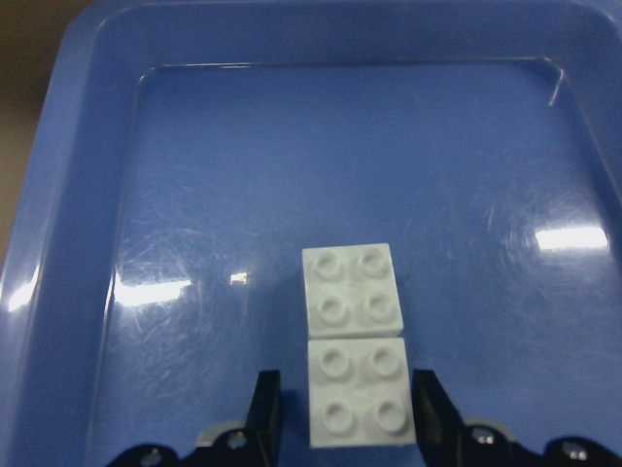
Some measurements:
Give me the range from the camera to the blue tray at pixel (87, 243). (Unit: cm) 16.9
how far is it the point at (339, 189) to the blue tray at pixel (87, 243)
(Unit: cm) 10.3
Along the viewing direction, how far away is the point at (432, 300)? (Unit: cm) 17.7
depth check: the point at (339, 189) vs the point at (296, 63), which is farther point at (296, 63)
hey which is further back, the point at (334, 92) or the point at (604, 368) point at (334, 92)
